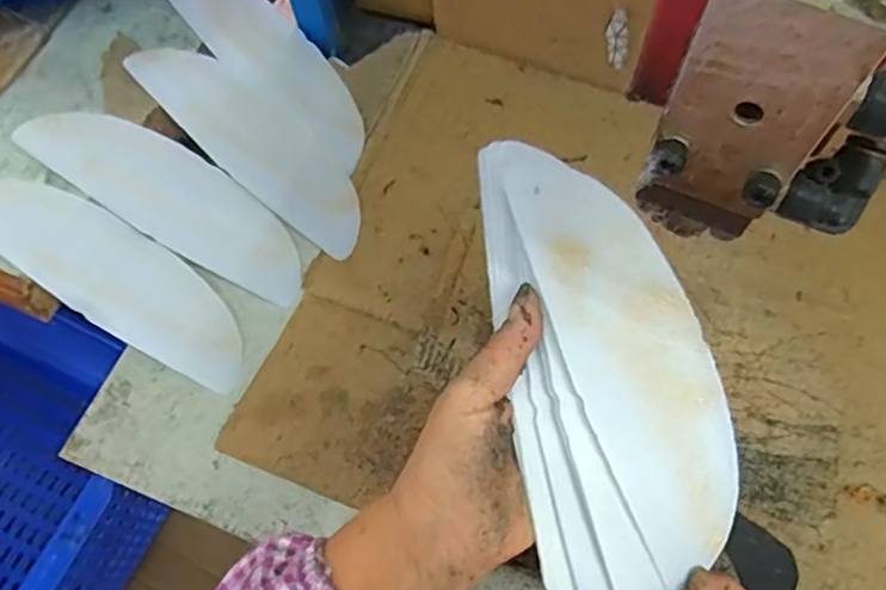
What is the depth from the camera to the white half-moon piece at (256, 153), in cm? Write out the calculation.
Edges: (134, 52), (357, 240)
True span parallel to the image plane ≈ 22.1 cm
Apparent span = √((357 - 134)² + (240 - 52)²) = 292 px
Focal length ≈ 700 px
Depth = focal length × true span / apparent span = 700 × 22.1 / 292 = 53.0 cm
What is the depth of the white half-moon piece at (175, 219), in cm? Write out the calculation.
Edges: (23, 122), (300, 294)
True span parallel to the image plane ≈ 23.7 cm
Apparent span = √((300 - 23)² + (294 - 122)²) = 326 px
Depth = focal length × true span / apparent span = 700 × 23.7 / 326 = 50.9 cm
